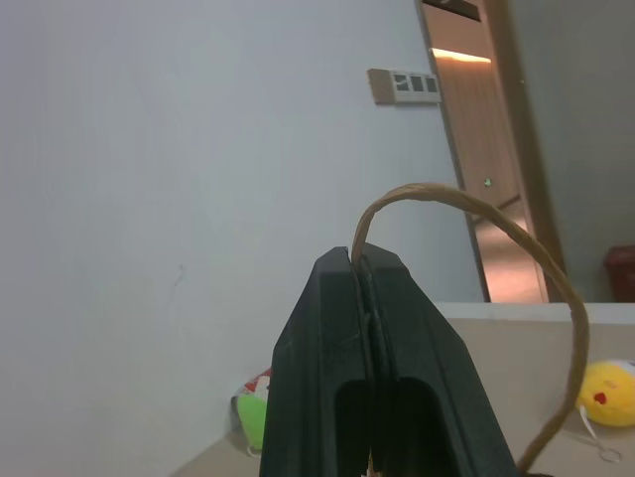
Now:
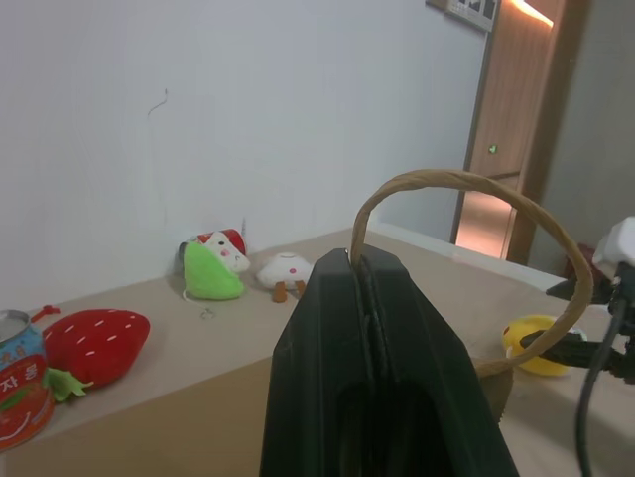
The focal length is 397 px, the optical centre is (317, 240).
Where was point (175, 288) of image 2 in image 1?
[238, 446]
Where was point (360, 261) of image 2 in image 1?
on the gripper
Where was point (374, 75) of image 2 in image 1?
[354, 177]
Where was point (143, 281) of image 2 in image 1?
[206, 449]
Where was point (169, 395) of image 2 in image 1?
out of view
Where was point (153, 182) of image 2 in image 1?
[190, 350]
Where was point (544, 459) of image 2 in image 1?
out of view
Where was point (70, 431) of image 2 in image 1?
out of view
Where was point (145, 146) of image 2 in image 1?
[175, 321]
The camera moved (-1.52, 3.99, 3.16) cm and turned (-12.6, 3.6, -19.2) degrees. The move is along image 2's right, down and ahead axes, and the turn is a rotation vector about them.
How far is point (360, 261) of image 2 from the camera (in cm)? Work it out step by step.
Same point in image 1: it moves with the camera, so can't triangulate
Depth ≈ 8.2 cm
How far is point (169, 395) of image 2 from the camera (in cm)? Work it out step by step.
Same point in image 1: out of view, so can't triangulate
Depth ≈ 34.9 cm
